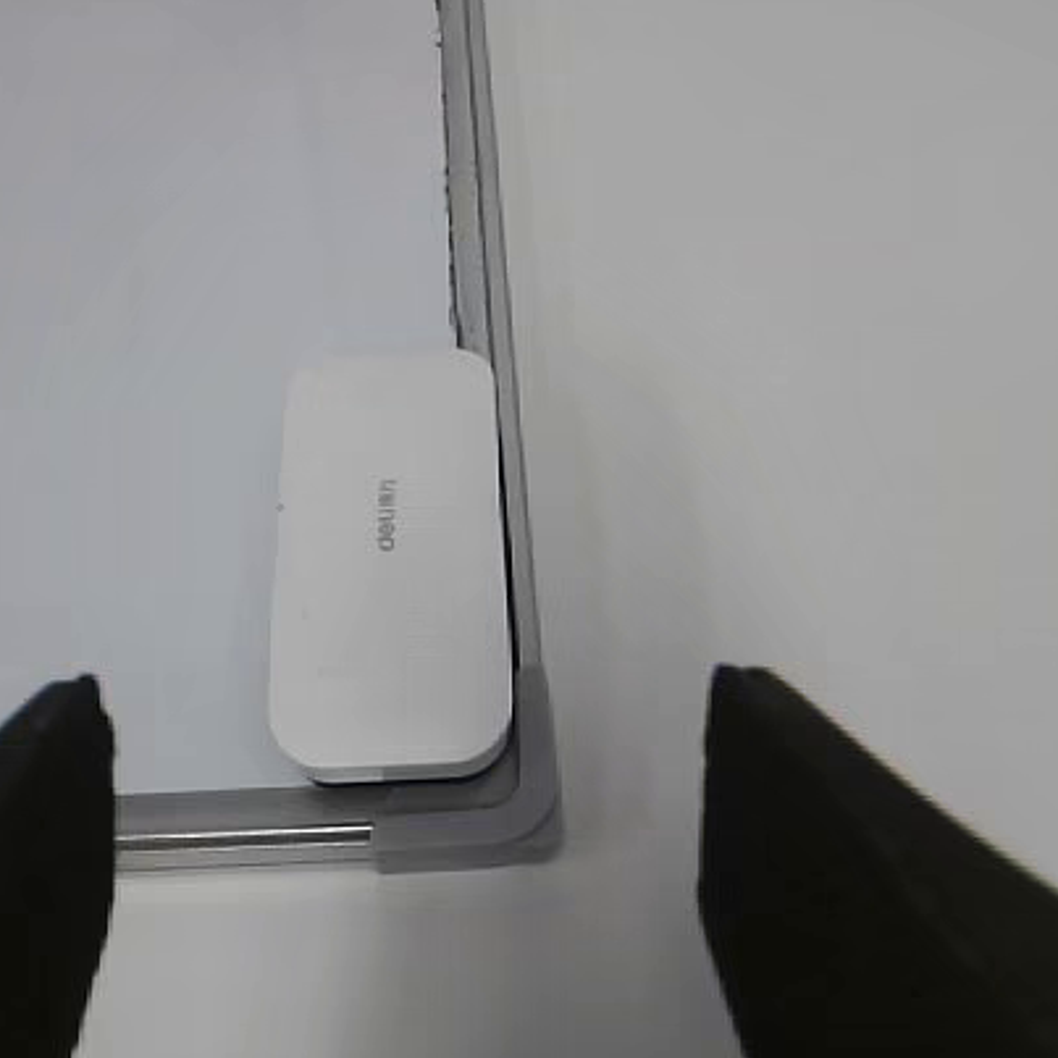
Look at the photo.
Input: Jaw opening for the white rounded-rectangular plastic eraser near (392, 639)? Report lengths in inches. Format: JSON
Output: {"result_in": 2.5}
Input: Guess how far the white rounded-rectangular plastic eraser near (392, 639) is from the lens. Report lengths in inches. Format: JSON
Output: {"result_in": 13.2}
